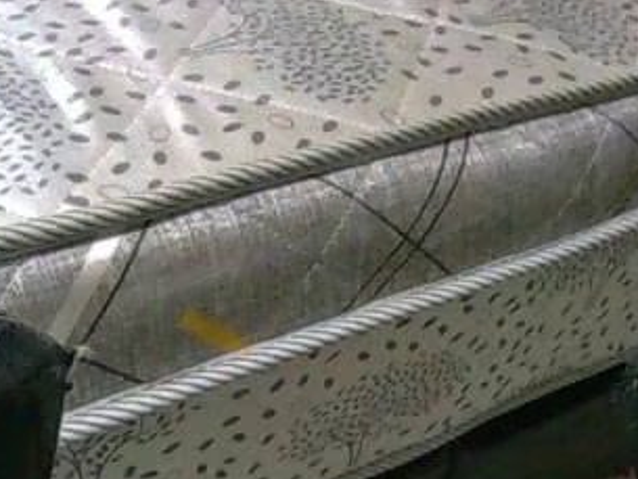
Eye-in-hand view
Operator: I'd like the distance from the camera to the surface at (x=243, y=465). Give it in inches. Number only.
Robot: 15.6
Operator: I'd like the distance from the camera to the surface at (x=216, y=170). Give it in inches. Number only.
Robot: 13.4
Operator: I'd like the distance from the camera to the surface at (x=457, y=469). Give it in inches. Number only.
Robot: 21.8
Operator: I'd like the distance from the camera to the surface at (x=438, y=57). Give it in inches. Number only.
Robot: 16.8
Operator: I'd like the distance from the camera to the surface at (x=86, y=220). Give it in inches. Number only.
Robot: 11.9
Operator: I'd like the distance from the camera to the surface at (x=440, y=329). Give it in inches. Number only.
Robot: 16.1
